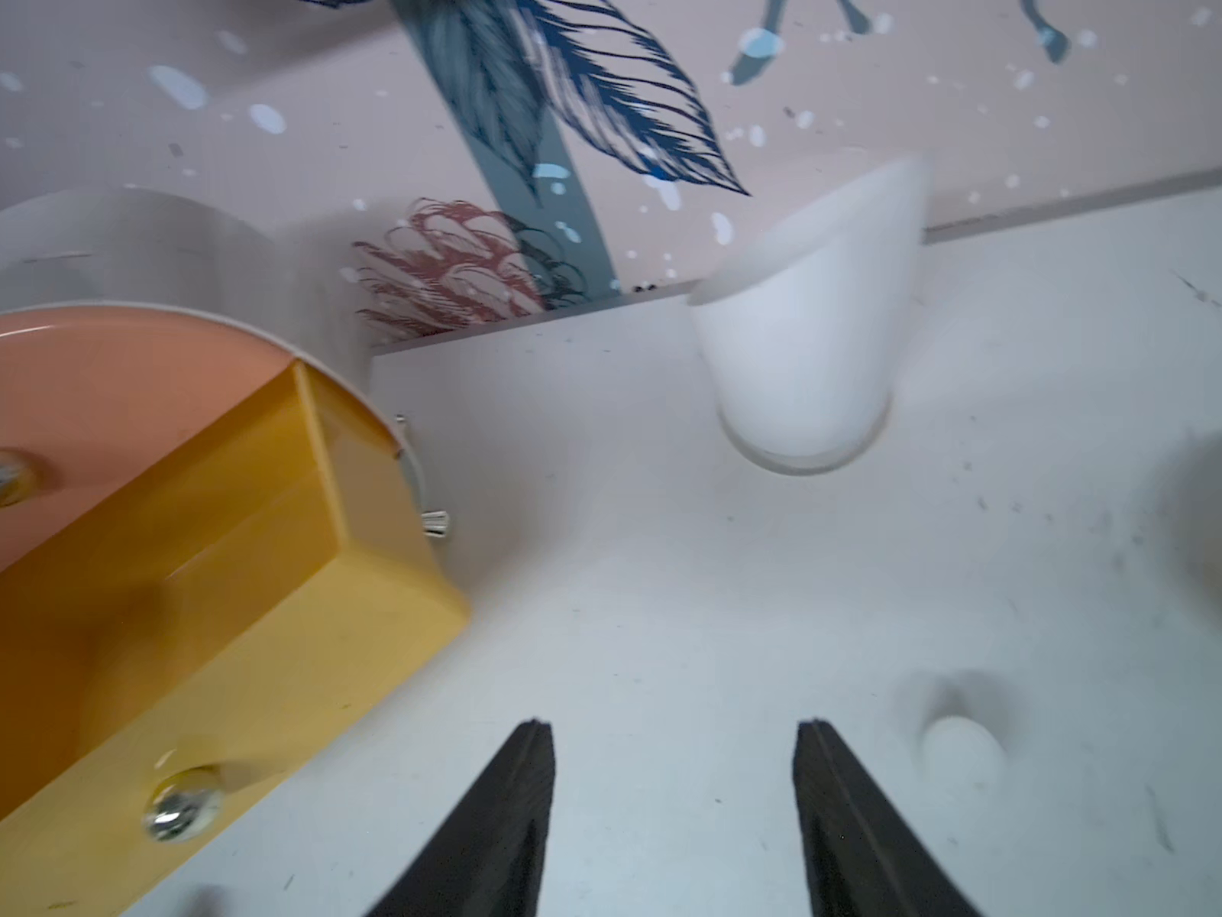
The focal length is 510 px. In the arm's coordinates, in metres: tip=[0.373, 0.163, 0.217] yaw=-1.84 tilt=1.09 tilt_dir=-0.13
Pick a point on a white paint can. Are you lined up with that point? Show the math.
White paint can: at (960, 742)
Spot straight below the gripper: (776, 807)
Error right in the picture ≈ 0.084 m
Error up in the picture ≈ 0.021 m
Picture right, in the arm's axes = (cos(yaw), sin(yaw)) = (cos(-1.84), sin(-1.84)) = (-0.266, -0.964)
Picture up, in the arm's axes = (-sin(yaw), cos(yaw)) = (0.964, -0.266)
Move = error right × picture right + error up × picture up = 0.084 × (-0.266, -0.964) + 0.021 × (0.964, -0.266) = (-0.002, -0.087) m
Goal = tip + move = (0.373, 0.163) + (-0.002, -0.087) = (0.371, 0.076) m
Length of the move = √((-0.002)² + (-0.087)²) = 0.087 m
Lined up (within 0.02 m)? 0.087 ≥ 0.02, so no
